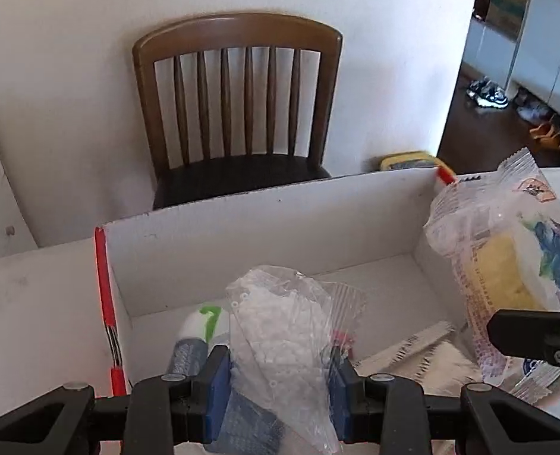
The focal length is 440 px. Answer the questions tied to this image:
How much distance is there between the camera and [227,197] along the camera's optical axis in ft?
1.034

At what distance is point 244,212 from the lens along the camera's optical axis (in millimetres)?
328

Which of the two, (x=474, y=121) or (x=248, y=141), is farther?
(x=474, y=121)

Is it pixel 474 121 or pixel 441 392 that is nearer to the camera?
pixel 441 392

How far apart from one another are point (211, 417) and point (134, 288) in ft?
0.847

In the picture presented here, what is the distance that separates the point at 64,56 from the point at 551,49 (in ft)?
7.780

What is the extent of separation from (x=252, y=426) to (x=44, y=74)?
35.88 inches

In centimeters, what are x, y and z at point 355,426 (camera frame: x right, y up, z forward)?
(1.7, -4.5, 9.3)

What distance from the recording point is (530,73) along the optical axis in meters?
2.215

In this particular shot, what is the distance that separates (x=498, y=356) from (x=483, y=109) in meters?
2.644

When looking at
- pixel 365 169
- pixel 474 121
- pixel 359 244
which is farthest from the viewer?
pixel 474 121

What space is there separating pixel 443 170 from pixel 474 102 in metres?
2.435

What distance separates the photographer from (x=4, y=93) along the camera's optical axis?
84.1cm

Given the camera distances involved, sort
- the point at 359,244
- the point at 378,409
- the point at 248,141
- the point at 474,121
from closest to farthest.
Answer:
the point at 378,409 < the point at 359,244 < the point at 248,141 < the point at 474,121

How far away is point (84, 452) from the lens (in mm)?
73

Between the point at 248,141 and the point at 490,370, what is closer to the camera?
the point at 490,370

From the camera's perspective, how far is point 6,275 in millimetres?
387

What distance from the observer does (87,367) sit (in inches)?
12.79

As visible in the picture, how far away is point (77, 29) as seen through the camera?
82.2 centimetres

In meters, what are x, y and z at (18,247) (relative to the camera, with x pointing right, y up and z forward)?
(-0.634, -0.042, 0.947)

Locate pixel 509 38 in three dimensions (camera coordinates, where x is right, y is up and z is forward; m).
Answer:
(1.393, 1.162, 2.279)

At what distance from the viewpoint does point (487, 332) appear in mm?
159

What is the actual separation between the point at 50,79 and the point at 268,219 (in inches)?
31.72
